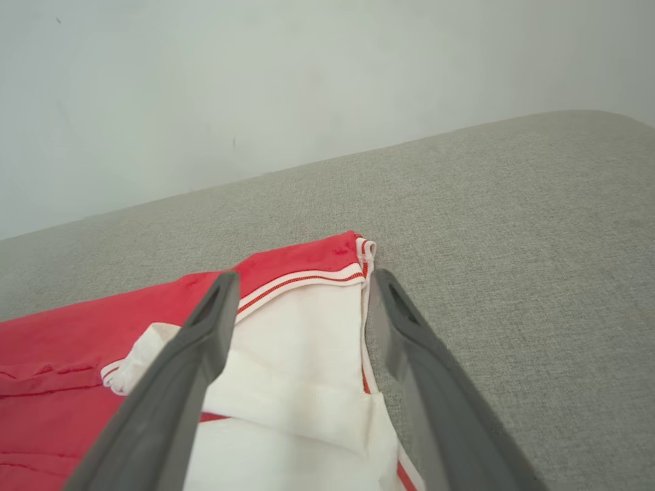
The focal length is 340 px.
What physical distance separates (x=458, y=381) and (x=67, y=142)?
2.463 ft

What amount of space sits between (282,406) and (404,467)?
0.192 ft

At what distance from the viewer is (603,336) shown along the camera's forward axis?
156mm

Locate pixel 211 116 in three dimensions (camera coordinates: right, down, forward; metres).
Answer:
(-0.192, -0.214, 0.560)

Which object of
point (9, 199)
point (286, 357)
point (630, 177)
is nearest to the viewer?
point (286, 357)

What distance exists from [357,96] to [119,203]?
49.7 centimetres

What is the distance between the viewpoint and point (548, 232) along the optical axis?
21.7 cm

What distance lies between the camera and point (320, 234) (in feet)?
0.87

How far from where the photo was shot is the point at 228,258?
266 millimetres

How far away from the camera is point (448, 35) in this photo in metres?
0.49

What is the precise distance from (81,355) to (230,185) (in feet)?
0.80

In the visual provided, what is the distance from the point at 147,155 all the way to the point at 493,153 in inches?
22.01

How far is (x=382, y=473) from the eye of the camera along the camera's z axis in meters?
0.12

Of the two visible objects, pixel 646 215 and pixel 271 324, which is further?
pixel 646 215

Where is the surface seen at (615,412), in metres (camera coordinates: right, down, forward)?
(0.118, 0.068, 0.132)

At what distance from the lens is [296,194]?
33.3 cm

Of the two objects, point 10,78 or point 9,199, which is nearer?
point 10,78

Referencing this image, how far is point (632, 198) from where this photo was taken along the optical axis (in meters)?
0.23

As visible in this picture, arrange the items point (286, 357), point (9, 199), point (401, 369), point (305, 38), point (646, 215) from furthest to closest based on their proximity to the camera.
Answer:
1. point (9, 199)
2. point (305, 38)
3. point (646, 215)
4. point (286, 357)
5. point (401, 369)

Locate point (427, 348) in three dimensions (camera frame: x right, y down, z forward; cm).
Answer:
(2.3, 2.4, 7.7)

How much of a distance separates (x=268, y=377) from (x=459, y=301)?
4.44 inches

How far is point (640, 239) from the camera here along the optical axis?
7.81 inches
